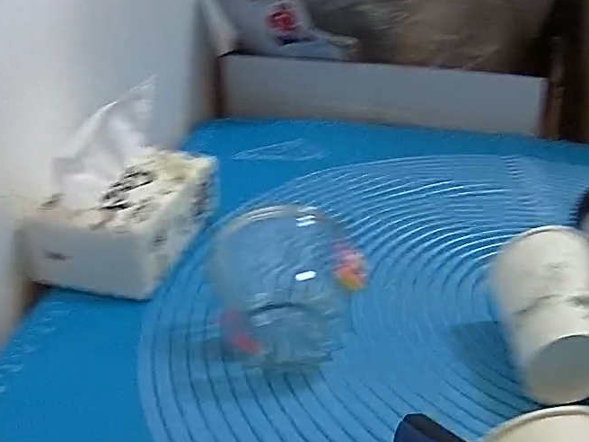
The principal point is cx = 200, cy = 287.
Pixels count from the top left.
Q1. Find the white paper cup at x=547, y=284 in the camera frame (x right, y down, z forward) and report its coordinates in m.
A1. 0.176, 0.013, 0.306

